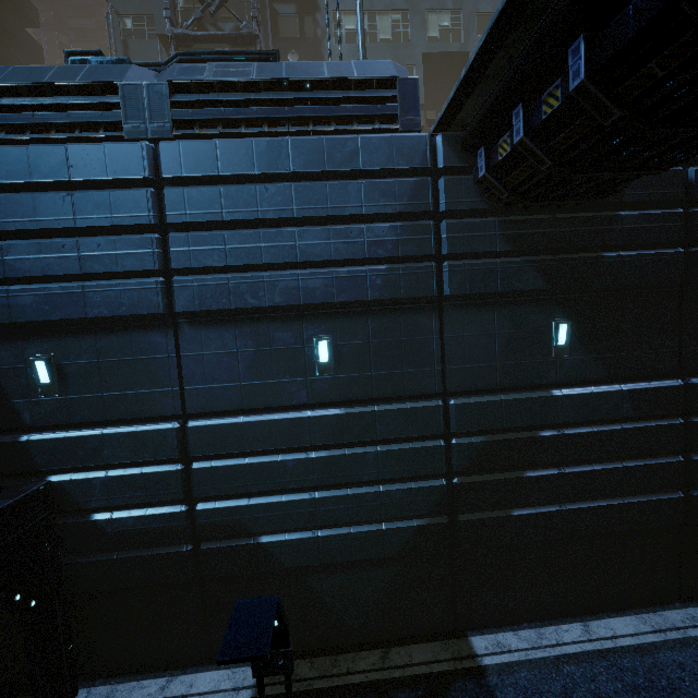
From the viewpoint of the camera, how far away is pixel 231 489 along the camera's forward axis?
784 cm

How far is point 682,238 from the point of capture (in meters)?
8.23

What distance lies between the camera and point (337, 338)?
26.2ft

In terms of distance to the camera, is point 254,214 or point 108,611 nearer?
point 254,214

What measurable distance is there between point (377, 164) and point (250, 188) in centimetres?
280

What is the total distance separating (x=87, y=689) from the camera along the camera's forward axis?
7906mm

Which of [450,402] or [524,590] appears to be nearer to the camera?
[450,402]

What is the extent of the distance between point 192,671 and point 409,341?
9.23 m

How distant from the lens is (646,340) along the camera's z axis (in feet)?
28.1

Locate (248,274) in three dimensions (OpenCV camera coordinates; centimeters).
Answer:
(-219, -162, 758)

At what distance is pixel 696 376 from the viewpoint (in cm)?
879

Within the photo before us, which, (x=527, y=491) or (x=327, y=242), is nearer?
(x=327, y=242)

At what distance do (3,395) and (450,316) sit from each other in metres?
10.0

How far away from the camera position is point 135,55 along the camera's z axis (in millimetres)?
20125

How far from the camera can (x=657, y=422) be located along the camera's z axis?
28.0 feet

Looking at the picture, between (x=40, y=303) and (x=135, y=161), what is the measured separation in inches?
140

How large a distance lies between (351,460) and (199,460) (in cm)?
346

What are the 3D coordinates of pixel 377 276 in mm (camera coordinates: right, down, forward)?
(643, -1613, 7762)

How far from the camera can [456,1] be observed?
21.2 meters

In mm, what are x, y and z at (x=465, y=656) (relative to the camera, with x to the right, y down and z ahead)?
(2696, 7127, 8102)

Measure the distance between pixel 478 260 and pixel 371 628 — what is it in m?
9.21
